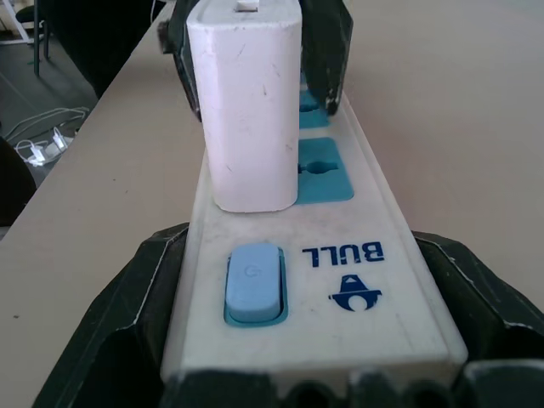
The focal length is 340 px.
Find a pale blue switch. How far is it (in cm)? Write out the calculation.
Position in the image: (253, 278)
Edges: (253, 244), (253, 322)
Size in pixels = 322 - 244 = 78 px
Real size ≈ 1.7 cm
Distance = focal length * real size / size in pixels = 340 * 1.7 / 78 = 7.4 cm
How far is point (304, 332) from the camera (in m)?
0.07
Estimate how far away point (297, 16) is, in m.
0.07
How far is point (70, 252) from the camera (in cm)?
12.4
